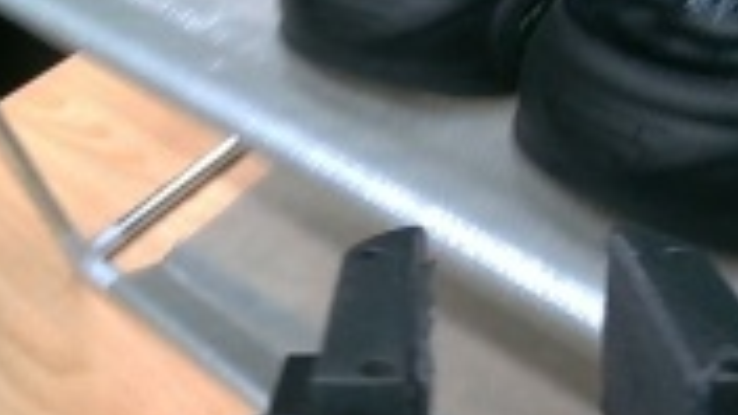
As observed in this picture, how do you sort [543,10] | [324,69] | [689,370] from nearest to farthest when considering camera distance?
[689,370]
[543,10]
[324,69]

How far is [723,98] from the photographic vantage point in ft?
0.48

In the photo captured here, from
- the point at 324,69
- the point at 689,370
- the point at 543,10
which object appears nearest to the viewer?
the point at 689,370

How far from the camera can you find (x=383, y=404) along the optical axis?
0.07m

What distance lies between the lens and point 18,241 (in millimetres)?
481

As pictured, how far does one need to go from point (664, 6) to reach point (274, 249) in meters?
0.30

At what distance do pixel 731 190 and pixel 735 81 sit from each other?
1.8 cm

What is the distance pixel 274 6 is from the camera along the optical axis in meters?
0.24

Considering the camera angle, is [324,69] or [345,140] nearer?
[345,140]

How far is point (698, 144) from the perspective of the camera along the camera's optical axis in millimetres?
147

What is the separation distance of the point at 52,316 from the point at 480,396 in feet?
0.69

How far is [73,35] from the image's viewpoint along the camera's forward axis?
0.24 metres

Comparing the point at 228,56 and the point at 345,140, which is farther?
the point at 228,56

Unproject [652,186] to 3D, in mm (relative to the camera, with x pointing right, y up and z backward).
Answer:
(49, 4, -153)

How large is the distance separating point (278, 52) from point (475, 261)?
8.6 cm

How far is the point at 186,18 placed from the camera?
23.8cm

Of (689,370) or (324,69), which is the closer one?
(689,370)

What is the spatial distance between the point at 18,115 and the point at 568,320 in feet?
1.58

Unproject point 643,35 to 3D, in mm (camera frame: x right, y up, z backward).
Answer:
(49, 30, -159)

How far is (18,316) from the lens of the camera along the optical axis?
44.3cm

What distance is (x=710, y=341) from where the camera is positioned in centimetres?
7.7

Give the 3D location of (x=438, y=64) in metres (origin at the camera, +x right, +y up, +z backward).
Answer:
(0.015, 0.030, -0.191)
